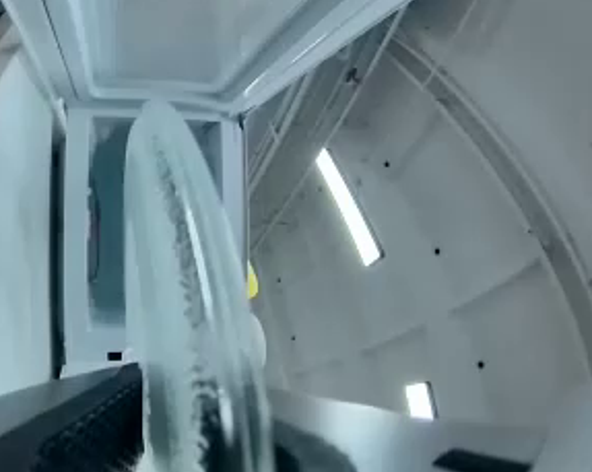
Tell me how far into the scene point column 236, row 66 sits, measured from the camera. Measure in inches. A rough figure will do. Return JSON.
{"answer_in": 11}
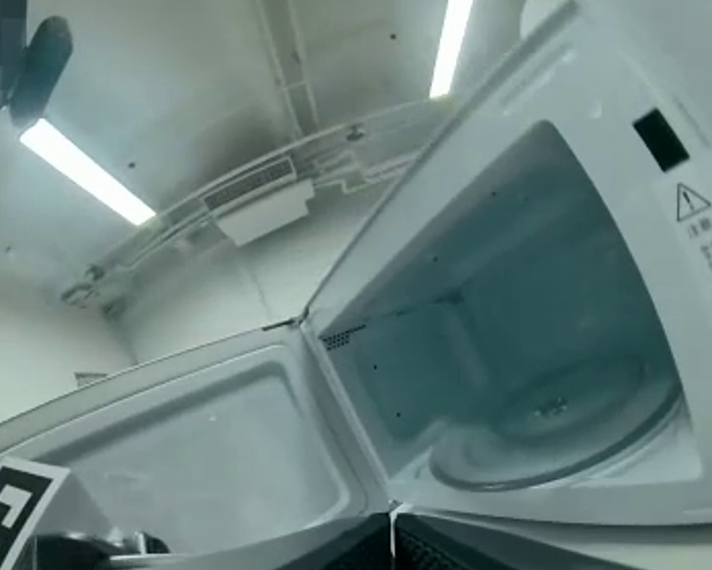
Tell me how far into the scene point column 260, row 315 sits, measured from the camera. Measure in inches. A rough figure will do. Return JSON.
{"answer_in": 160}
